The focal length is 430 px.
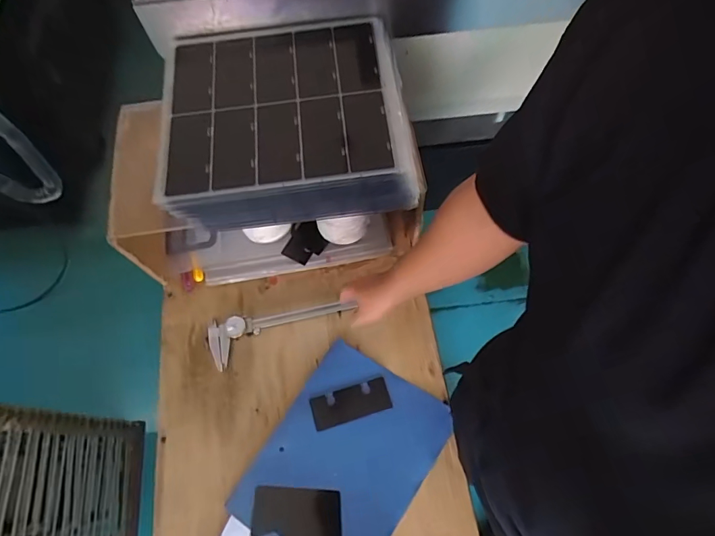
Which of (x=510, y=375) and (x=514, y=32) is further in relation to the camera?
(x=514, y=32)

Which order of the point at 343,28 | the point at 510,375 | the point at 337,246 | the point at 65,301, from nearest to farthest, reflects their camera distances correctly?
the point at 510,375, the point at 343,28, the point at 337,246, the point at 65,301

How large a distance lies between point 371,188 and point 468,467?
447mm

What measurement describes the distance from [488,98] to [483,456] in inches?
26.21

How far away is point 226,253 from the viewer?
809 millimetres

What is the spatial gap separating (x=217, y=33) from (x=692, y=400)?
0.717 meters

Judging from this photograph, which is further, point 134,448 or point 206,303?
point 134,448

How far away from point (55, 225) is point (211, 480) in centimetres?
121.6

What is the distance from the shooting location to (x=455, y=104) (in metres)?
0.836

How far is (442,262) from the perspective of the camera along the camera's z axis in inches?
20.44

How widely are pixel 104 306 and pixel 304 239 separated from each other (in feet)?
4.150

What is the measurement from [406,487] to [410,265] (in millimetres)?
363

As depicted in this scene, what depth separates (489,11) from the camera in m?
0.664

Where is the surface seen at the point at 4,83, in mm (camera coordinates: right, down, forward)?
(-1061, -556, 1323)

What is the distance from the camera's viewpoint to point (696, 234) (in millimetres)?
186

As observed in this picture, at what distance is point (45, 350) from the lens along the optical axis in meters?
1.695

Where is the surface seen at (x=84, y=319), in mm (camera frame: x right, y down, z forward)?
(-1052, 199, 1690)

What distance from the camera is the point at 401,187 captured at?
58.5cm

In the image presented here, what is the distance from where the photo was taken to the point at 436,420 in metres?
0.697

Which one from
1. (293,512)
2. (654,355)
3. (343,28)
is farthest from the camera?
(343,28)

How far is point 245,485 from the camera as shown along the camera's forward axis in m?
0.667

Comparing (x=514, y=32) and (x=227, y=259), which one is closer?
(x=514, y=32)

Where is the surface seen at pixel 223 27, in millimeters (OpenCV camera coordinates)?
(-200, -358, 650)
